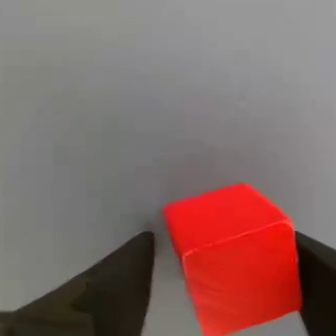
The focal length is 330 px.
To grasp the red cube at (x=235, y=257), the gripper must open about 2.8 centimeters.
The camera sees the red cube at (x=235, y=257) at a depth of 7.8 centimeters.
